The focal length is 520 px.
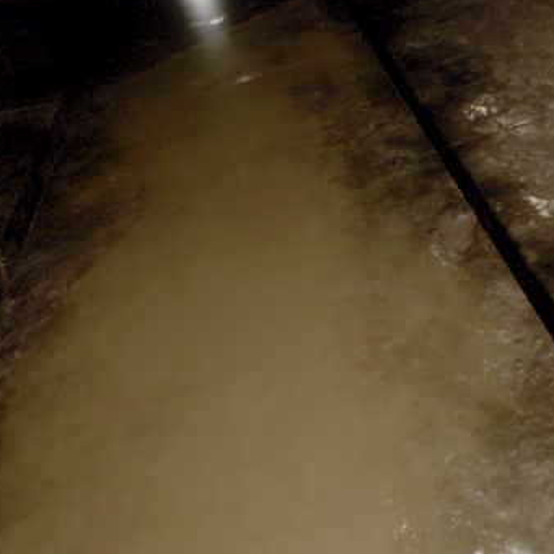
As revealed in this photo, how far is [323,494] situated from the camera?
3.86 feet

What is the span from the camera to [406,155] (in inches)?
76.9

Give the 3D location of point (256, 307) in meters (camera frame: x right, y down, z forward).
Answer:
(-0.06, 0.09, 1.62)

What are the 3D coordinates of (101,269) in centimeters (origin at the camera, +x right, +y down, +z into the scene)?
(-62, -3, 194)

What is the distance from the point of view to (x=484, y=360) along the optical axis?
50.6 inches

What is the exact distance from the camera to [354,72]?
2529 millimetres

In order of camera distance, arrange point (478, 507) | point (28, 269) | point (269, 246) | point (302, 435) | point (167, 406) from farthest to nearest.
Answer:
1. point (28, 269)
2. point (269, 246)
3. point (167, 406)
4. point (302, 435)
5. point (478, 507)

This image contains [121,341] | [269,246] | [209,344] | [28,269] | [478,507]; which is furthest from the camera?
[28,269]

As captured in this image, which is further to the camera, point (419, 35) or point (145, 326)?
point (419, 35)

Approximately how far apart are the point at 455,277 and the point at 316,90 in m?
1.39

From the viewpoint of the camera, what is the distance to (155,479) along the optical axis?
1317 millimetres

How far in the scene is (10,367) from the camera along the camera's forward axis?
1.71 m

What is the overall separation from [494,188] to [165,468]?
1.20 meters

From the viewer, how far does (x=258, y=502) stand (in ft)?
3.96

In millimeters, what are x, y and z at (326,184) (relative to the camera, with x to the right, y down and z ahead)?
(195, -353, 1952)

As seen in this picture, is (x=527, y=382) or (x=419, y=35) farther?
(x=419, y=35)

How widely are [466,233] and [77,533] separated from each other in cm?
132

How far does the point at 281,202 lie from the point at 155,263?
50 cm

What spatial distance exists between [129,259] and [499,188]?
4.23 ft

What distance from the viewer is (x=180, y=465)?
4.35ft

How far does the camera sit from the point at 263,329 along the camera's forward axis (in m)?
1.55

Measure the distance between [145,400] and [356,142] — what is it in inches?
50.2

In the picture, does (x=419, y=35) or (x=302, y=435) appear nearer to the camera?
(x=302, y=435)
